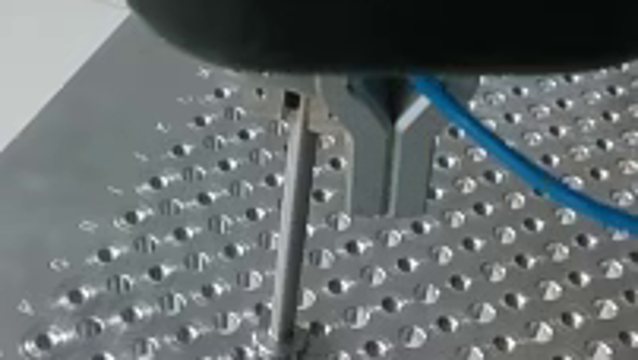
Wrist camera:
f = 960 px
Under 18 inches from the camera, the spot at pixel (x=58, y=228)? Yes.
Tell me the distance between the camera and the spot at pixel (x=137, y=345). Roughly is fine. 13 inches.
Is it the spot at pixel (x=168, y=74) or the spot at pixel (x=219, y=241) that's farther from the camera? The spot at pixel (x=168, y=74).
